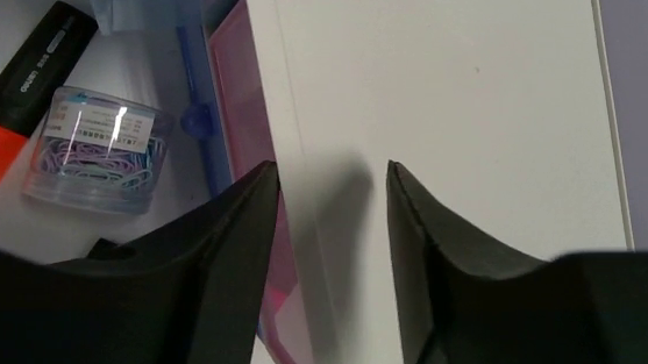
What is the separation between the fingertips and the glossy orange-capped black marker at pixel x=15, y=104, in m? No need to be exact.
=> About 0.19 m straight-line.
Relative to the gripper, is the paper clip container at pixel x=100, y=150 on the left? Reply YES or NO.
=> YES
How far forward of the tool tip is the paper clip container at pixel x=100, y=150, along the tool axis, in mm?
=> Looks like 41 mm.
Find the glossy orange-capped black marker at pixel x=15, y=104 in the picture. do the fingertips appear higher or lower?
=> The fingertips are lower in the picture.
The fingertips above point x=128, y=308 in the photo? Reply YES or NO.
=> YES.
